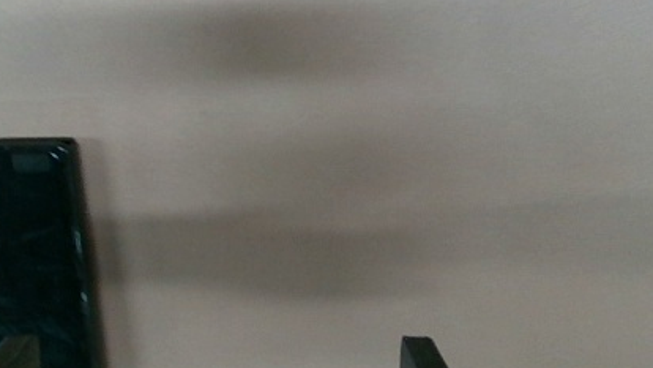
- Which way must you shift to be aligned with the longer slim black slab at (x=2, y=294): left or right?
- Left
